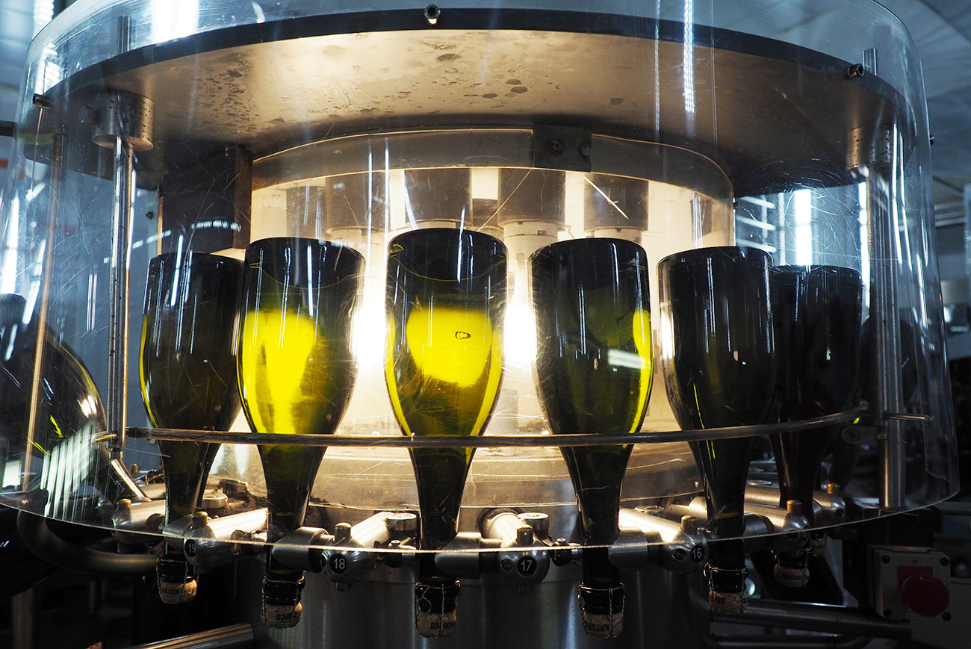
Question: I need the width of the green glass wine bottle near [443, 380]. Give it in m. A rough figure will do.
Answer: 0.09 meters

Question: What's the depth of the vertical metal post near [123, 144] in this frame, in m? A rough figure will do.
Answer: 0.89 meters

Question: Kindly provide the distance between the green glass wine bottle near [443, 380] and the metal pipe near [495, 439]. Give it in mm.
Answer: 81 millimeters

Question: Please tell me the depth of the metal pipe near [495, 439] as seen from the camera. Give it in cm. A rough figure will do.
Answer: 74 centimeters

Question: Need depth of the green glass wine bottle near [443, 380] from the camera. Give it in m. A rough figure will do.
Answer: 0.80 meters

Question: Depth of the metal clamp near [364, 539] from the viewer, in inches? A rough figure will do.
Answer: 31 inches

